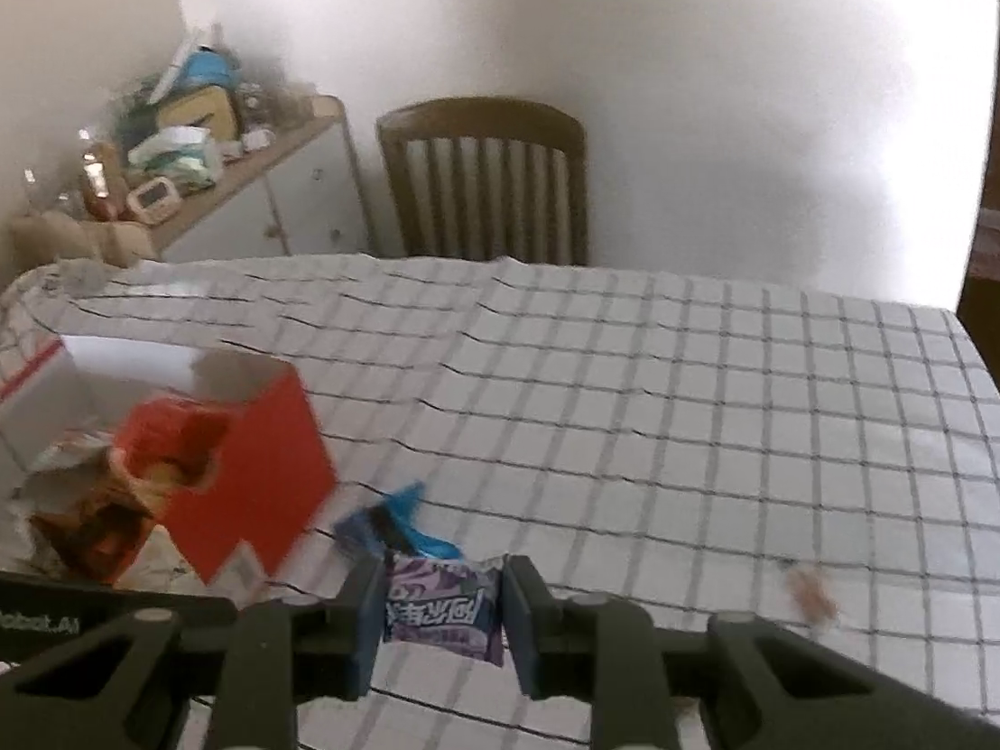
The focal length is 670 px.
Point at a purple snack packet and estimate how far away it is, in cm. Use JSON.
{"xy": [440, 604], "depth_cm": 12.7}
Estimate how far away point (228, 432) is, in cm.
37.2
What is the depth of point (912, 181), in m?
0.965
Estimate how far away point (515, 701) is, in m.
0.332
